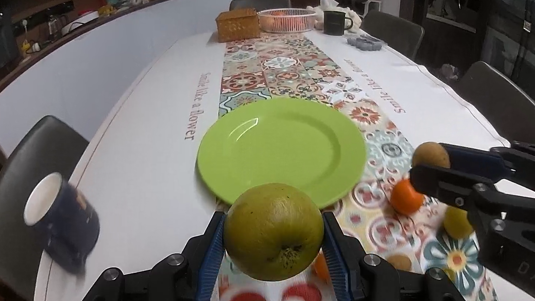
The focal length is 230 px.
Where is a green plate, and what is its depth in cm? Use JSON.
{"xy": [301, 143], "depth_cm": 31.0}
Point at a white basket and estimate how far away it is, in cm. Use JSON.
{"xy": [278, 21], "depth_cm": 75.7}
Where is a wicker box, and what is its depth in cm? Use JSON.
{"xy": [239, 24], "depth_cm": 72.0}
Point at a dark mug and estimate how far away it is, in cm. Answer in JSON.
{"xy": [334, 19], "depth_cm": 72.4}
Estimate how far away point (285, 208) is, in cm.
9.4
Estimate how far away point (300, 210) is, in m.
0.096
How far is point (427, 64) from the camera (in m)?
1.645
